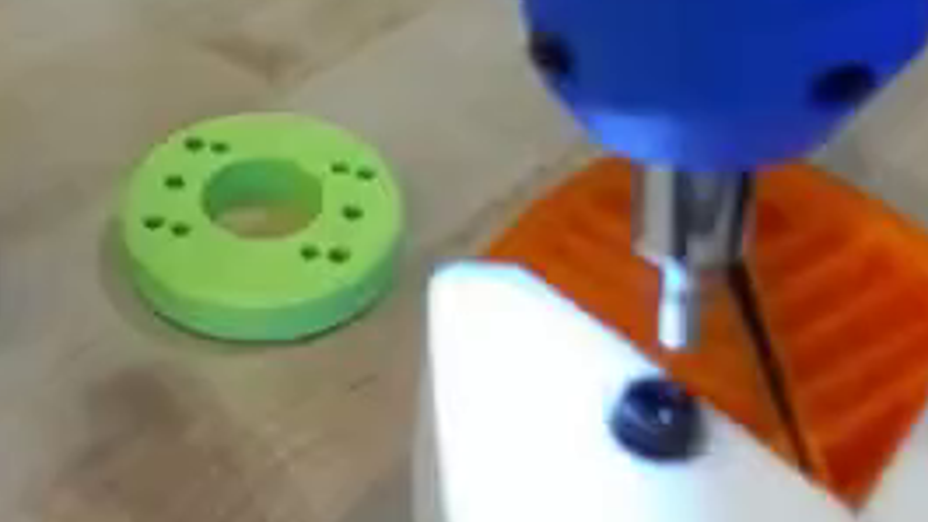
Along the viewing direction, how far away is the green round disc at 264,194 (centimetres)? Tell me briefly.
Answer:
Measured from the camera, the green round disc at 264,194 is 41.3 centimetres away.
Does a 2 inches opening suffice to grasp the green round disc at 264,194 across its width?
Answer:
nope
